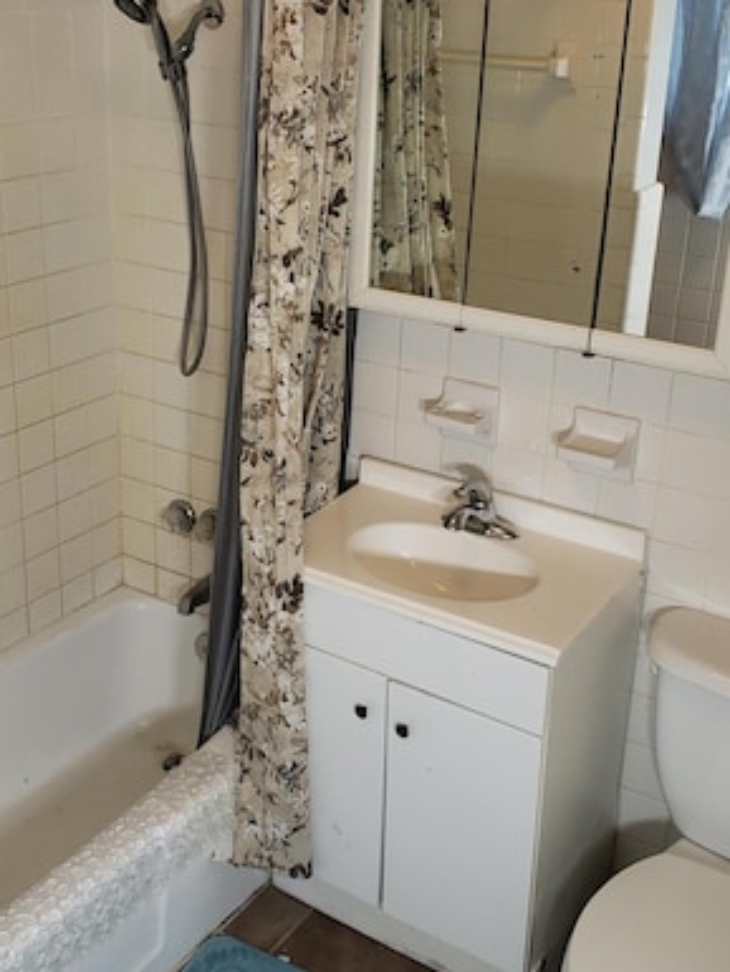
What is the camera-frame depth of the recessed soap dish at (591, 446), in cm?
211.5
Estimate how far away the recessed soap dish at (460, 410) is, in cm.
225.8
